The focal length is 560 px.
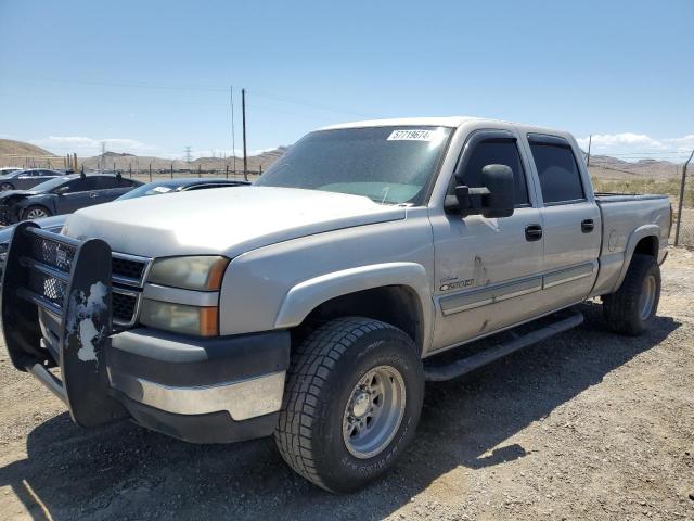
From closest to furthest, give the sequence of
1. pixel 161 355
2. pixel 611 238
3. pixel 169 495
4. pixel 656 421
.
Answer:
pixel 161 355 < pixel 169 495 < pixel 656 421 < pixel 611 238

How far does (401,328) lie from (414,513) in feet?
3.28

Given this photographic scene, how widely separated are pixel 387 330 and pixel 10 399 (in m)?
2.91

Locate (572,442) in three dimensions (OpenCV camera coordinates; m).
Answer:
(1.39, 1.12, 3.45)

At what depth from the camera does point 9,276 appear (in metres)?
3.02

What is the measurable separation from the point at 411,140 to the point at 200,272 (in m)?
1.83

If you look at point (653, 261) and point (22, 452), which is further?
point (653, 261)

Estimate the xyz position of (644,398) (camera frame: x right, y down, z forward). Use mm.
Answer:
(2211, 1027, 4137)

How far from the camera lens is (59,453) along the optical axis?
3.22 meters

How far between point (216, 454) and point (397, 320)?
1300 millimetres

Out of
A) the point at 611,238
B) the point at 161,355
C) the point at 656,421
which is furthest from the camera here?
the point at 611,238

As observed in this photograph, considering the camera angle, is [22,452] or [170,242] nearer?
[170,242]

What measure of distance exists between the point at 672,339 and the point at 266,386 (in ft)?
15.8

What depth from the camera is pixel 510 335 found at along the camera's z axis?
181 inches

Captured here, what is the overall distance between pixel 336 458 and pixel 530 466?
1.24m

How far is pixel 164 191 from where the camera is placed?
817 cm

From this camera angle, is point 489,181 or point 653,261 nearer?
point 489,181

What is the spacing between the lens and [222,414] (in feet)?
7.70

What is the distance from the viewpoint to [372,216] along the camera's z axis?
9.70 feet

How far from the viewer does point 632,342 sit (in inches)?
217

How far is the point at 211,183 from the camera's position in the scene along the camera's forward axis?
8484 millimetres

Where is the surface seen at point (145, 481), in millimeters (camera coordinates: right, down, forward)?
(-1057, 1159, 2926)

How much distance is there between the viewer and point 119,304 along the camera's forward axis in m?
2.56
